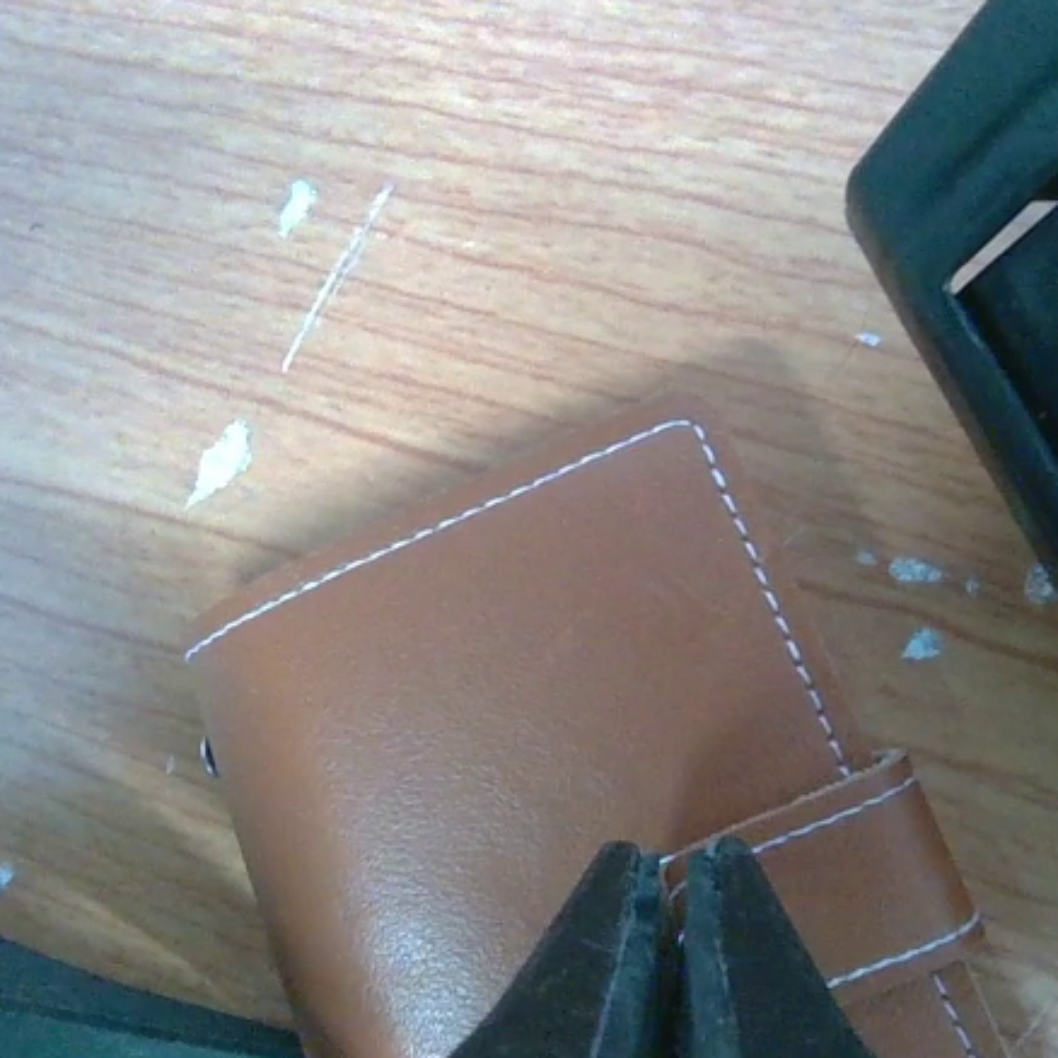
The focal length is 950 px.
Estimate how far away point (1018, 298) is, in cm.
8.1
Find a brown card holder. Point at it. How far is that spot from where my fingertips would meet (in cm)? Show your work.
Where the fingertips would meet: at (682, 880), depth ≈ 9.6 cm
Brown card holder: at (559, 660), depth ≈ 12.0 cm
Forward = object depth − fingertip depth = 12.0 − 9.6 = 2.4 cm
Right of the fingertips ≈ -1.5 cm
Down from the fingertips ≈ -2.0 cm
Distance = √(forward² + right² + down²) = √(2.4² + (-1.5)² + (-2.0)²) = 3.5 cm
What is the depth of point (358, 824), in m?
0.123
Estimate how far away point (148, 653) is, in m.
0.137
